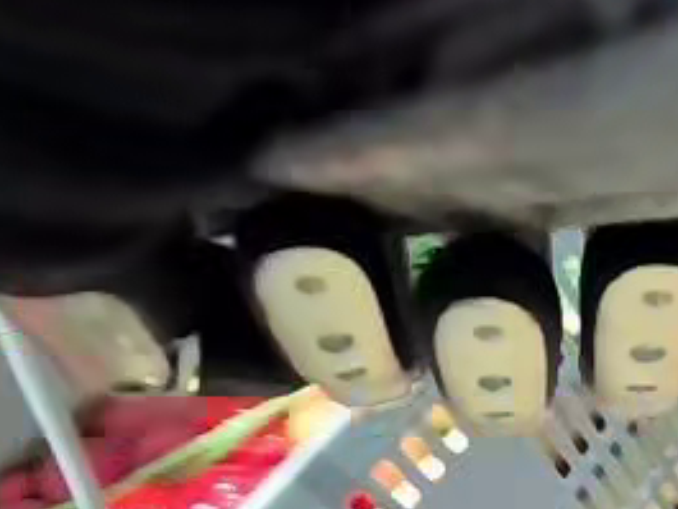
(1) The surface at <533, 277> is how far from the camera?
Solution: 7.9 centimeters from the camera.
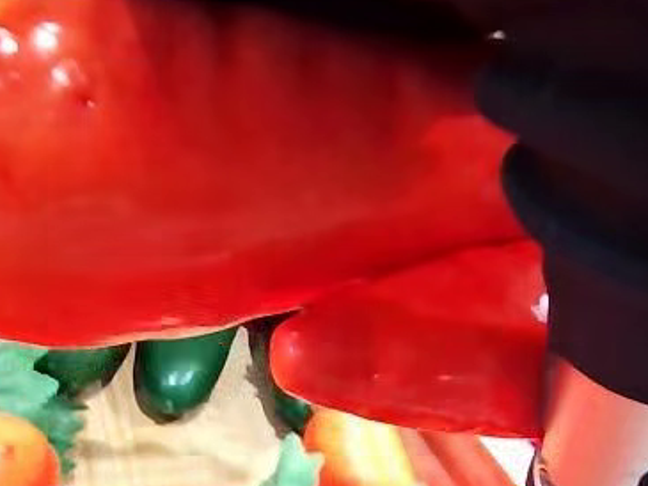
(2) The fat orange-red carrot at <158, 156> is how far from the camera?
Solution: 7.5 centimeters from the camera.
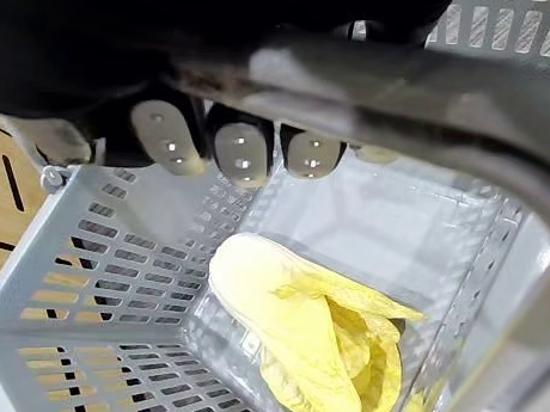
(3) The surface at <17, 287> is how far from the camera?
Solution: 21.7 centimeters from the camera.
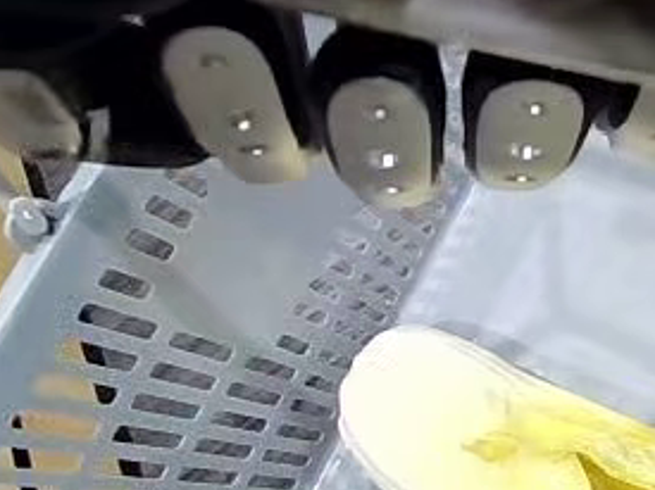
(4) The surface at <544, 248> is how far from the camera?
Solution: 33.8 centimeters from the camera.
